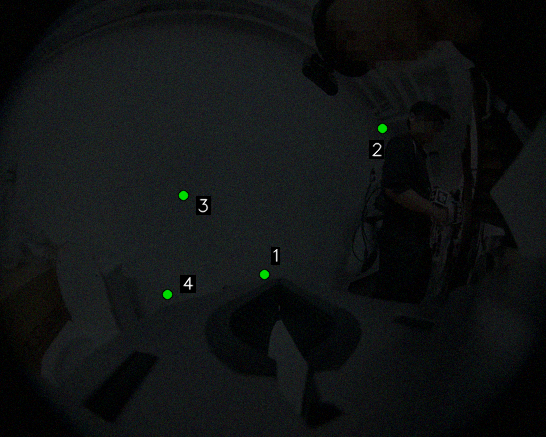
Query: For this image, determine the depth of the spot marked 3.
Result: 0.546 meters
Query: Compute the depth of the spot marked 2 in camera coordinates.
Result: 1.352 meters
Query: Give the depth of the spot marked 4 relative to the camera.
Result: 0.535 meters
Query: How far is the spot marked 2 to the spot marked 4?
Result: 2.945 meters
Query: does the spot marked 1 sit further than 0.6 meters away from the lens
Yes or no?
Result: Yes
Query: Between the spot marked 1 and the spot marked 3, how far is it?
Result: 0.630 meters
